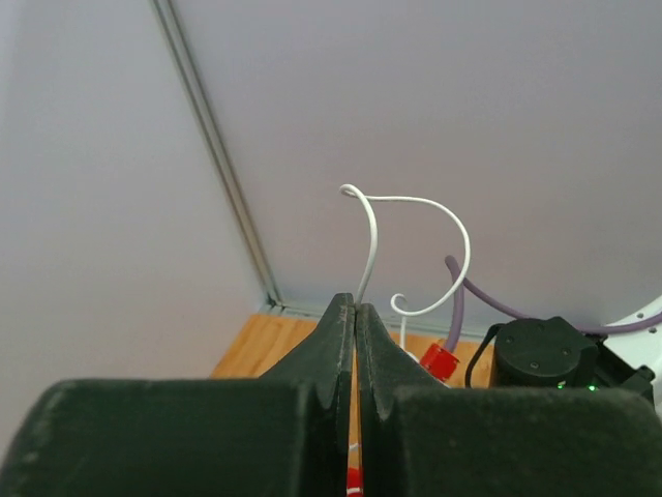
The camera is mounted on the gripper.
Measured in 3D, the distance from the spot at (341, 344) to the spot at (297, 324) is 0.92 m.
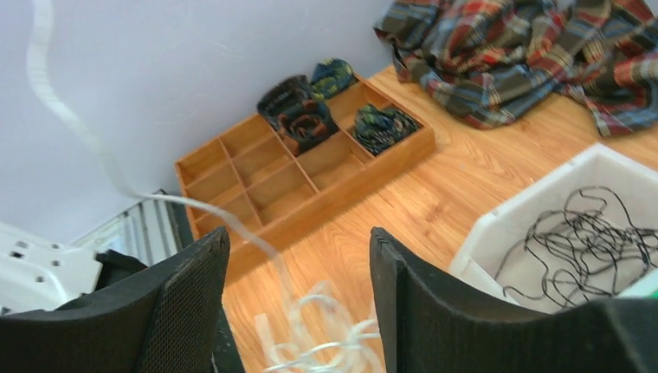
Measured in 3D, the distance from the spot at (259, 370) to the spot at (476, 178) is 0.34 m.
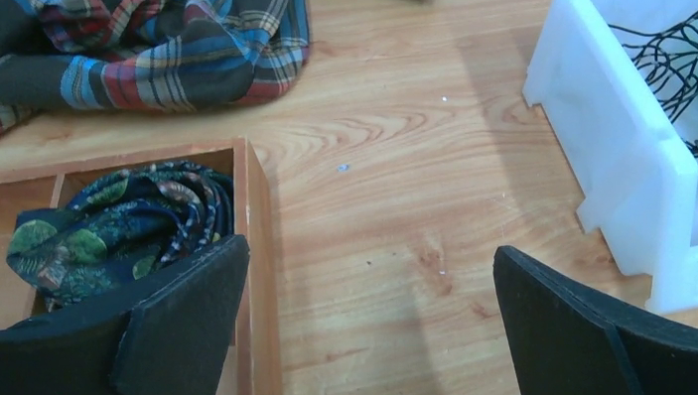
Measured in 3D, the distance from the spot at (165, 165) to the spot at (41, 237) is 0.06 m.
